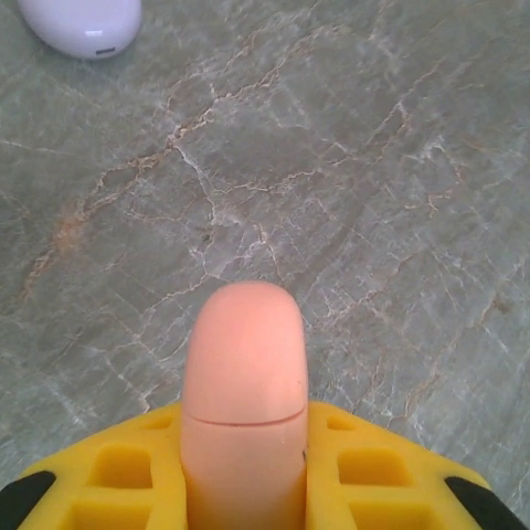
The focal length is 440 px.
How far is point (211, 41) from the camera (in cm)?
21.4
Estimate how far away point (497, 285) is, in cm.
25.4
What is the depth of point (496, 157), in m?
0.28
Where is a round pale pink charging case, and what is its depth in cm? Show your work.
Location: (84, 28)
Edges: (32, 29), (138, 29)
Size in the image = 138 - 32 = 106 px
Real size: about 4.2 cm
Distance from the camera = focal length * real size / size in the image = 440 * 4.2 / 106 = 17.4 cm
